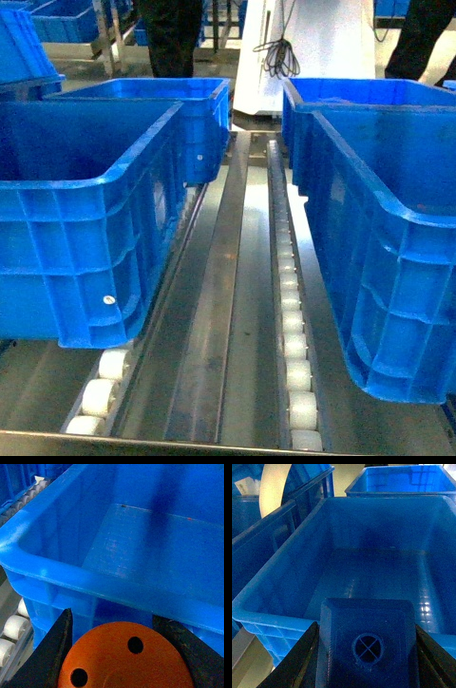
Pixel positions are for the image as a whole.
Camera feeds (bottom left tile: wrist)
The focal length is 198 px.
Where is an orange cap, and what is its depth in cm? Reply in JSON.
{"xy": [126, 659], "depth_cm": 6.8}
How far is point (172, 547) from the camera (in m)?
0.385
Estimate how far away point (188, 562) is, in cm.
36.0
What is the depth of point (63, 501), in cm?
18.0
